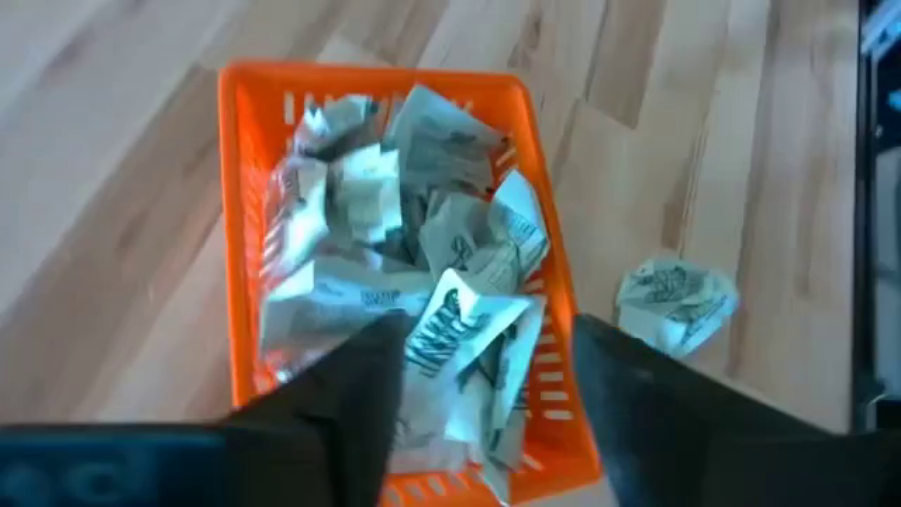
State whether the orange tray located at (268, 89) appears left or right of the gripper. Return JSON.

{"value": "left"}

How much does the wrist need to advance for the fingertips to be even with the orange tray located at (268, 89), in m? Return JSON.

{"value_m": 0.069}

